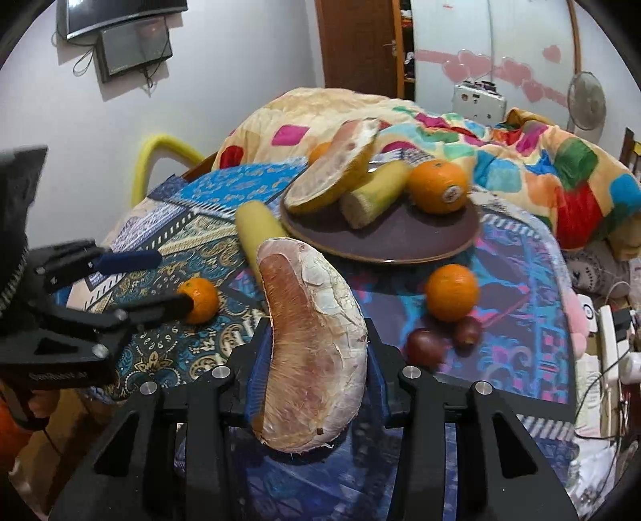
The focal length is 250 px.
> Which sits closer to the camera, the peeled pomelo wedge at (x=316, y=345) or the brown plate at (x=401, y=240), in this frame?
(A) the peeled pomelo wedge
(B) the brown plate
A
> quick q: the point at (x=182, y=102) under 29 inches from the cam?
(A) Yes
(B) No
B
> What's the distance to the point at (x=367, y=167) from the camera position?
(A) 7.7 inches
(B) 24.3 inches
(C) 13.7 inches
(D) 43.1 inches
A
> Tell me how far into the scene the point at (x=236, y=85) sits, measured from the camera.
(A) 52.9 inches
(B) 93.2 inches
A
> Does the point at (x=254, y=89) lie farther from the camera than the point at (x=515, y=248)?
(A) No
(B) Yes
B
